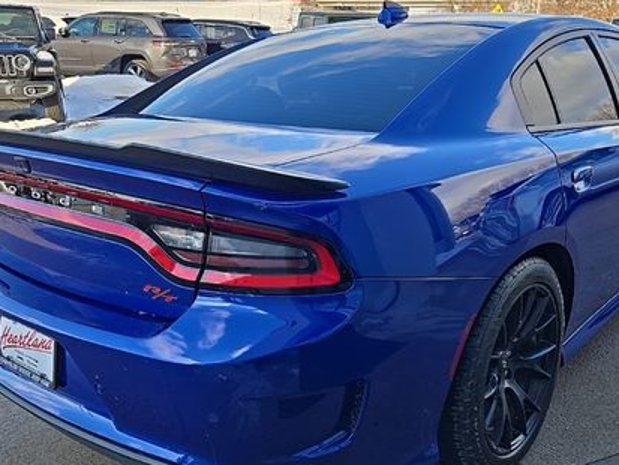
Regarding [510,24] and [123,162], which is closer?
[123,162]

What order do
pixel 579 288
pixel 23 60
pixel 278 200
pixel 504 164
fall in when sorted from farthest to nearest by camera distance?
pixel 23 60 → pixel 579 288 → pixel 504 164 → pixel 278 200

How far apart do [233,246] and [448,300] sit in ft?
2.08

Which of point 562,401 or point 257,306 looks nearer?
point 257,306

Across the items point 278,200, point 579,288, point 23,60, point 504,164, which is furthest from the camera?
point 23,60

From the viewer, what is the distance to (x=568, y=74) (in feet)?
9.67

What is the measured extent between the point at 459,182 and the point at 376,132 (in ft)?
1.13

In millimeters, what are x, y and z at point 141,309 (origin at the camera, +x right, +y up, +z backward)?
(-424, -197, -1813)

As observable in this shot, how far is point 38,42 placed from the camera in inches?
456

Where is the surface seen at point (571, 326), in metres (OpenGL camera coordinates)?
(1.09, -0.39, -2.86)

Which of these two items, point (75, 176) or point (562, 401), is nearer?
point (75, 176)

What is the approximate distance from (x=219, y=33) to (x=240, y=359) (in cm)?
1927

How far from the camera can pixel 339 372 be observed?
5.57 feet

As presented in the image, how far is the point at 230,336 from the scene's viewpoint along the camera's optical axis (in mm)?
1655

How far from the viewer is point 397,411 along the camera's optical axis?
6.18 feet

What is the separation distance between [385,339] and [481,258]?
1.51 feet

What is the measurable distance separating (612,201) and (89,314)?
2.12 metres

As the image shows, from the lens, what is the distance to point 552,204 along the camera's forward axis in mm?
2414

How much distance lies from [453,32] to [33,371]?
199cm

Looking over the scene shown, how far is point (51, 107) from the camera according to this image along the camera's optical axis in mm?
11138

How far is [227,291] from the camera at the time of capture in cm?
170

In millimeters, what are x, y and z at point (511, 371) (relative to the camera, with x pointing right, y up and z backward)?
(712, -487, -2419)

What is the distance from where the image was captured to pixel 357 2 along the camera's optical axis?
1831 inches
